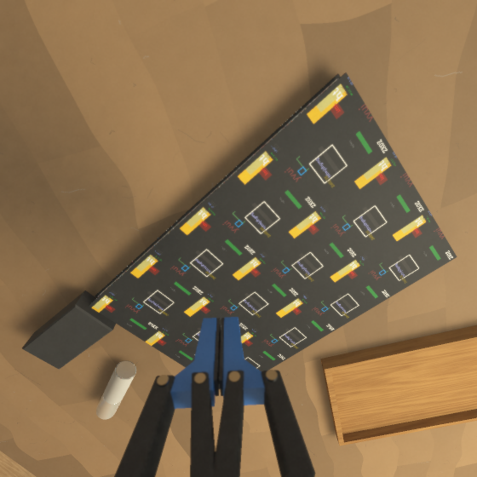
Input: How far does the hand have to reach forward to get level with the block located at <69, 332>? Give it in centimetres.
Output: About 4.5 centimetres, forward only.
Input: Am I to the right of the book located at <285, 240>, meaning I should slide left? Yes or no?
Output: no
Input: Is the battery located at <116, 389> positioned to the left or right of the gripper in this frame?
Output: I'd say left.
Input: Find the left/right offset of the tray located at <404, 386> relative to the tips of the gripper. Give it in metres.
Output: Maybe 0.179 metres right.
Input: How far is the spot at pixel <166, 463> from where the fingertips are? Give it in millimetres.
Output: Distance is 312 millimetres.
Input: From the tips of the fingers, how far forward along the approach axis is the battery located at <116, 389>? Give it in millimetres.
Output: Around 45 millimetres to go.
